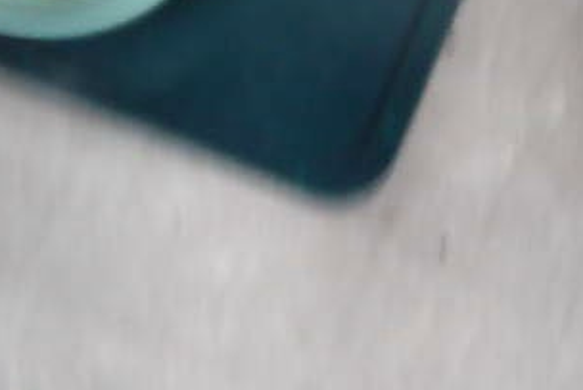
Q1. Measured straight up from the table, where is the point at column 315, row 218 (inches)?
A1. Roughly 0.0 in.

